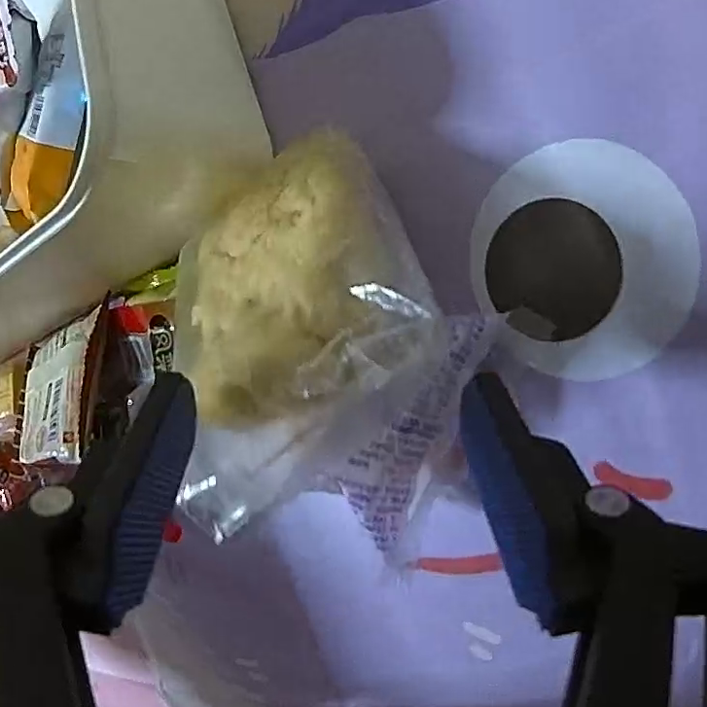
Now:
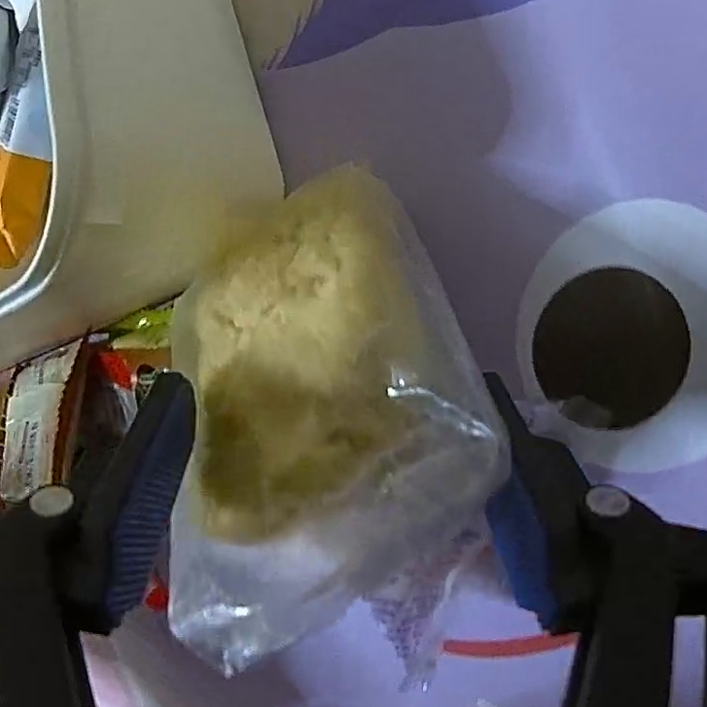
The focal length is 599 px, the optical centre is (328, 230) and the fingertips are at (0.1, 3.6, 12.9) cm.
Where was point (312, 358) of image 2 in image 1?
[290, 272]
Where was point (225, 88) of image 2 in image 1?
[222, 74]
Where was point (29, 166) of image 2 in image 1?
[54, 155]
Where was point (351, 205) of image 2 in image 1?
[325, 157]
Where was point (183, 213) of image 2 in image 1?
[188, 177]
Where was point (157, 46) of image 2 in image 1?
[163, 36]
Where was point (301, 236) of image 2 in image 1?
[286, 181]
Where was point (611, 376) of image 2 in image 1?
[552, 291]
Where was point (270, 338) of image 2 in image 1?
[258, 261]
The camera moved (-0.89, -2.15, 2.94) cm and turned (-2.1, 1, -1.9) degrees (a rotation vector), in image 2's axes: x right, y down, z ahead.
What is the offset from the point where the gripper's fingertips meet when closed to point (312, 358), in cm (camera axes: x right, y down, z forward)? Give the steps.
Same point in image 1: (290, 272)
Lens distortion: small
Without the rotation = (290, 272) rotated by (2.1, -1, 1.9) degrees = (279, 249)
Shift in y = 249 - 358 = -109 px
Pixels from centre = 249 - 230 = 19 px
Depth = (focal length * move down - pixels from centre * move ahead) / shift = (599 * (-2.15) - 19 * 2.94) / (-109) = (-1287.85 - 55.86) / (-109) = -1343.71 / (-109) = 12.3 cm
Right of the camera = (x - centre x) * depth / focal length = (312 - 328) * 12.3 / 599 = -0.3 cm
Down from the camera = (y - centre y) * depth / focal length = (358 - 230) * 12.3 / 599 = 2.6 cm
From the fingertips = (right, down, depth) - fingertips = (-0.3, 2.6, 12.3) - (0.1, 3.6, 12.9) = (-0.4, -1.0, -0.6) cm
Would the fingertips close on that exact spot? maybe
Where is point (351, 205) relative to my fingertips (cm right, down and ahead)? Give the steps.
Same point in image 1: (325, 157)
Lens distortion: small
Without the rotation = (325, 157) rotated by (2.1, -1, 1.9) degrees = (317, 134)
Shift in y = 134 - 205 = -71 px
Pixels from centre = 134 - 230 = -96 px
Depth = (focal length * move down - pixels from centre * move ahead) / shift = (599 * (-2.15) - (-96) * 2.94) / (-71) = (-1287.85 - (-282.24)) / (-71) = -1005.61 / (-71) = 14.2 cm
Right of the camera = (x - centre x) * depth / focal length = (351 - 328) * 14.2 / 599 = 0.5 cm
Down from the camera = (y - centre y) * depth / focal length = (205 - 230) * 14.2 / 599 = -0.6 cm
From the fingertips = (right, down, depth) - fingertips = (0.5, -0.6, 14.2) - (0.1, 3.6, 12.9) = (0.4, -4.2, 1.3) cm
Would the fingertips close on that exact spot? no
